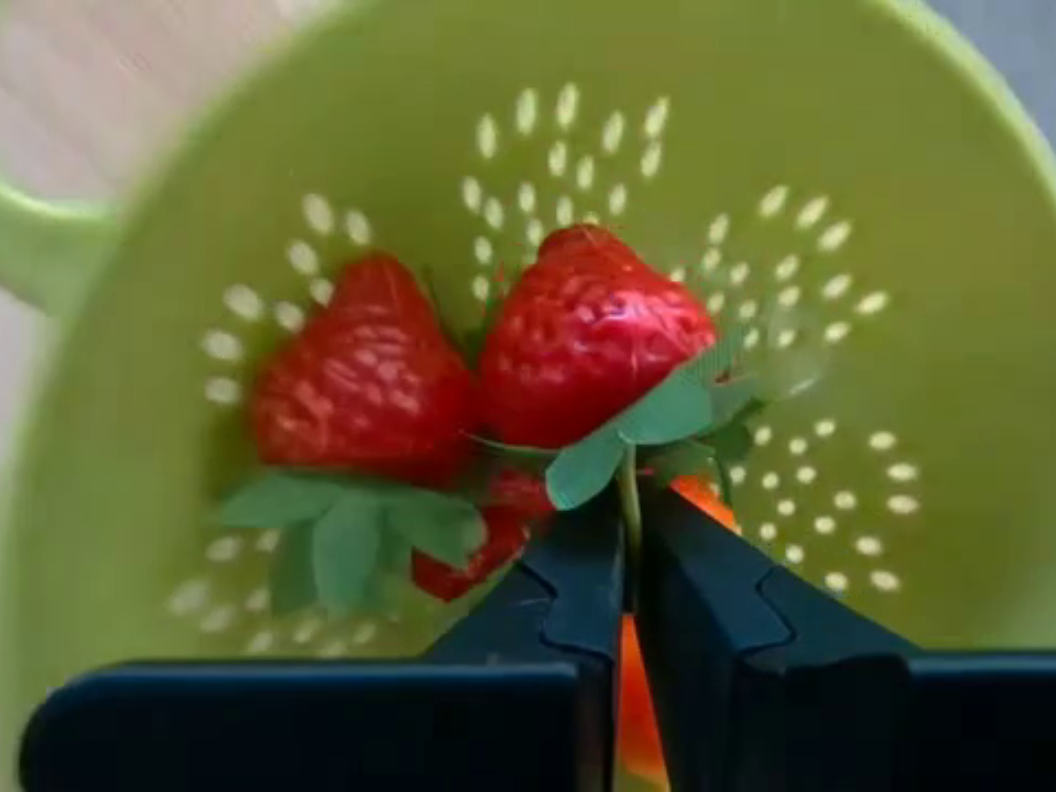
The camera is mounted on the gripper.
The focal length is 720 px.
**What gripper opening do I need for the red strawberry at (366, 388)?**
Approximately 2.8 cm.

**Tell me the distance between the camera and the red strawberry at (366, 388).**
9.7 cm or so.

